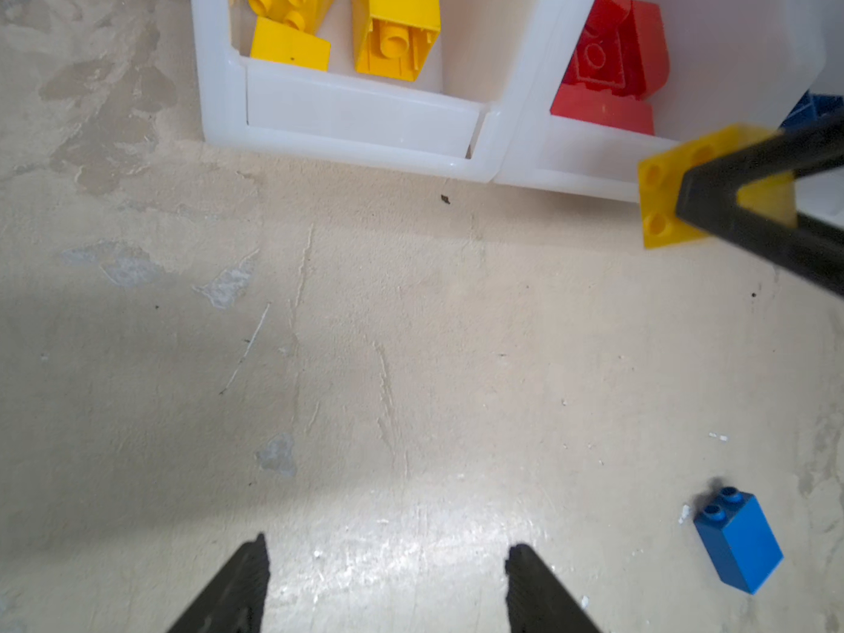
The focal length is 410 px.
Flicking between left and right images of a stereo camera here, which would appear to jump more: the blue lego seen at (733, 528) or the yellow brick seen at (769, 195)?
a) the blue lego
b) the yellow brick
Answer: b
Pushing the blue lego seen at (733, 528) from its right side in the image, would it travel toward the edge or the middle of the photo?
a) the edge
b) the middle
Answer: b
